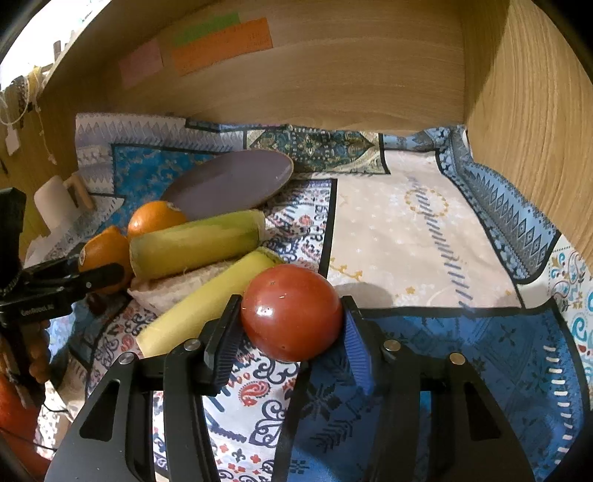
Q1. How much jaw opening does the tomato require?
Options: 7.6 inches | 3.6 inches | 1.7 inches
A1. 1.7 inches

